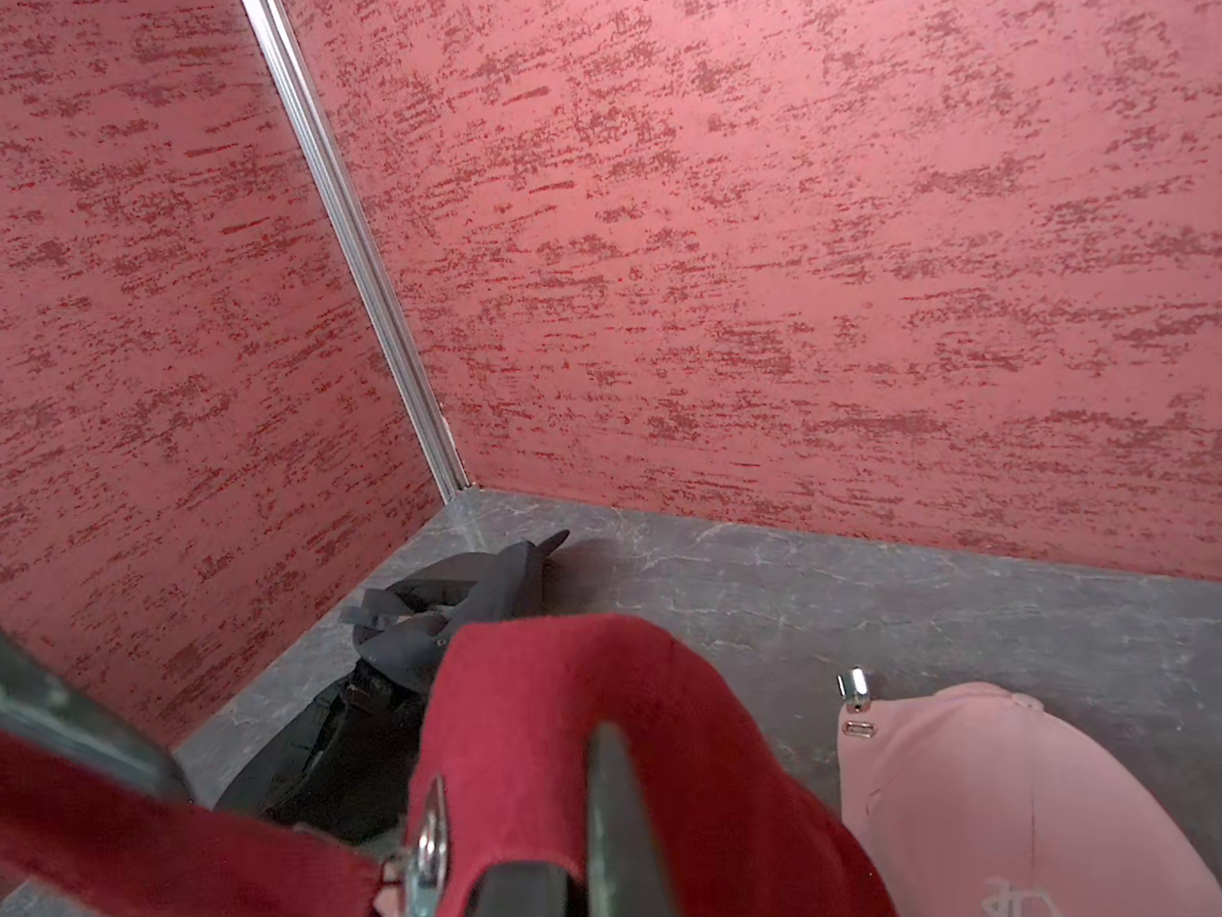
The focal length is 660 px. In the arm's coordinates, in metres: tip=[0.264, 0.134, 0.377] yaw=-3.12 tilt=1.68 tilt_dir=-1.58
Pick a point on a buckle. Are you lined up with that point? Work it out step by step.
Buckle: at (426, 843)
Spot straight below the gripper: below the picture
Offset right in the picture ≈ -0.015 m
Offset up in the picture ≈ -0.018 m, ignoring height (the point only appears above the landing spot because of the viewpoint)
Picture right, in the arm's axes = (cos(yaw), sin(yaw)) = (cos(-3.12), sin(-3.12)) = (-1.000, -0.022)
Picture up, in the arm's axes = (-sin(yaw), cos(yaw)) = (0.022, -1.000)
Move = offset right × picture right + offset up × picture up = -0.015 × (-1.000, -0.022) + (-0.018) × (0.022, -1.000) = (0.015, 0.018) m
Target = tip + move = (0.264, 0.134) + (0.015, 0.018) = (0.279, 0.152) m
Length of the move = √(0.015² + 0.018²) = 0.023 m
Lined up (within 0.02 m)? 0.023 ≥ 0.02, so no
